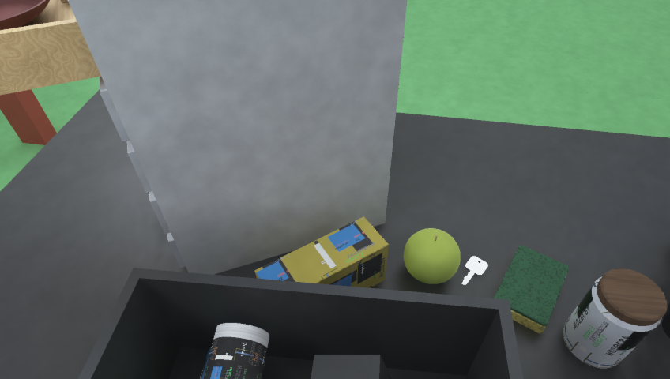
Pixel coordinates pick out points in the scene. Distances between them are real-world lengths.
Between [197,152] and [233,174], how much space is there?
57 mm

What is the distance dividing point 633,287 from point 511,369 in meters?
0.217

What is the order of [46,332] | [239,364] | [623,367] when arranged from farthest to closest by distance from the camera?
1. [46,332]
2. [623,367]
3. [239,364]

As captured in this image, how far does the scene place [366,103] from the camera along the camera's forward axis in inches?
22.09

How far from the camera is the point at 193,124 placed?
1.623ft

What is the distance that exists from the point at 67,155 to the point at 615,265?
0.993 m

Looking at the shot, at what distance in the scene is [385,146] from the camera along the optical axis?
0.625 meters

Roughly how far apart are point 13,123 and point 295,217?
2.296 meters

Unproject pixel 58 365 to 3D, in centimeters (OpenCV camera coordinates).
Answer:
(-36.3, 23.1, 59.0)

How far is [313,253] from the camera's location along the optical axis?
23.63 inches

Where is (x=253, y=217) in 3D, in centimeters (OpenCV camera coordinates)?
(-11.5, 3.9, 62.9)

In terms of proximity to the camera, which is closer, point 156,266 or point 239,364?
point 239,364

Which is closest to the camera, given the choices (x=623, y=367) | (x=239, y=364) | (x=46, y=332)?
(x=239, y=364)

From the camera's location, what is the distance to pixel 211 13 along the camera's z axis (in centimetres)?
42.1

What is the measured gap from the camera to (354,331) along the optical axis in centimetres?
51.6

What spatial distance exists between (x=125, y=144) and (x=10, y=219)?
239 mm

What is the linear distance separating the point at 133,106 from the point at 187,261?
10.49 inches

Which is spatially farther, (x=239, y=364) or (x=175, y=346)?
(x=175, y=346)

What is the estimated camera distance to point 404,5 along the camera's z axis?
486 mm

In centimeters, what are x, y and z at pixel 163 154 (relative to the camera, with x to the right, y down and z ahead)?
(-19.4, -4.0, 50.7)

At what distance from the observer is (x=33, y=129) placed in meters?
2.284

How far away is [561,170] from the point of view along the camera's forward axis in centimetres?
83.2

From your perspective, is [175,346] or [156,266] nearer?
[175,346]
